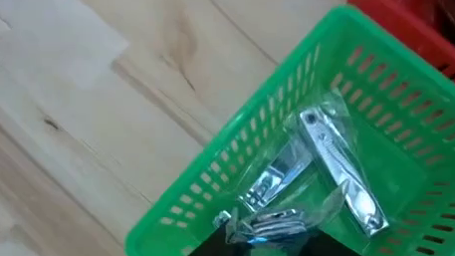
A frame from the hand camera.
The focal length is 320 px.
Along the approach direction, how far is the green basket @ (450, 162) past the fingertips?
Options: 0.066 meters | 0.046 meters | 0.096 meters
0.066 meters

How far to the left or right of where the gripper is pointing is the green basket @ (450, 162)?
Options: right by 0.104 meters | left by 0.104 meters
right by 0.104 meters

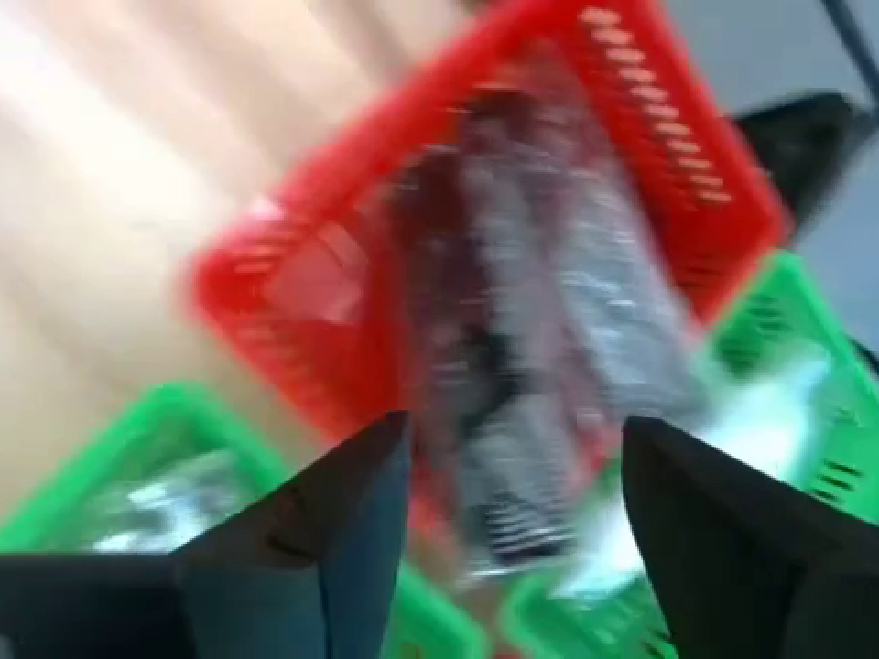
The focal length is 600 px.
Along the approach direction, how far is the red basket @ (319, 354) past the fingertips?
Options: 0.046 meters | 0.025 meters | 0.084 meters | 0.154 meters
0.084 meters

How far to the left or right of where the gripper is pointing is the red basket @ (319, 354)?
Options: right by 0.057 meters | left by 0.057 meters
left by 0.057 meters

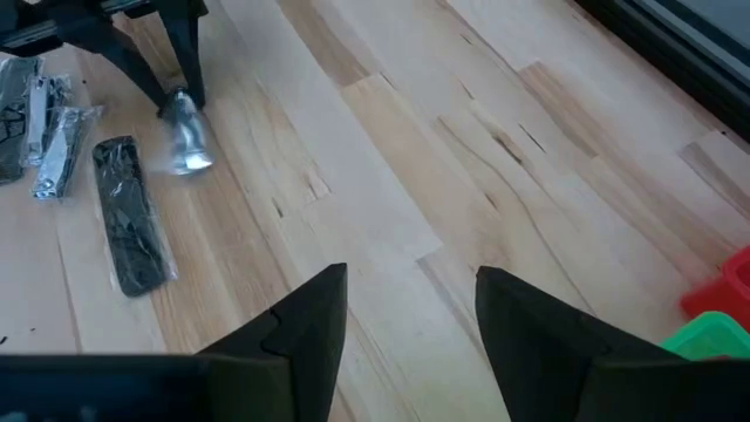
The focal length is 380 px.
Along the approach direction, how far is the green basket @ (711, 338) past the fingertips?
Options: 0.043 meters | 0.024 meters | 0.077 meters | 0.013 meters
0.043 meters

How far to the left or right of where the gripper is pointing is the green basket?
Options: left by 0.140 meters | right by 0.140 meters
right by 0.140 meters

